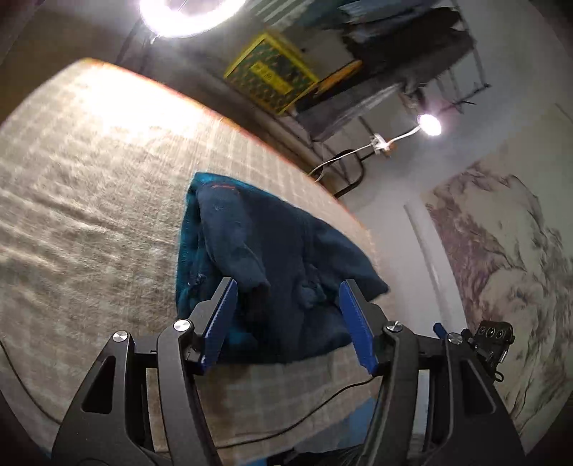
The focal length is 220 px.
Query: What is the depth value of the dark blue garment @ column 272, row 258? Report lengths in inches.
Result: 10.8 in.
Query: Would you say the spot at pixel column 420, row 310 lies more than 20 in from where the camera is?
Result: yep
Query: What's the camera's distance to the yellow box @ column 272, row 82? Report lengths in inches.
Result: Looks like 31.1 in.
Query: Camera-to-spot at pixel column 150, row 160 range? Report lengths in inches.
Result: The camera is 10.0 in from the spot at pixel column 150, row 160.
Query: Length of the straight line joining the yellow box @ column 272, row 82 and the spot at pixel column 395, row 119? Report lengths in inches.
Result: Close to 42.7 in.
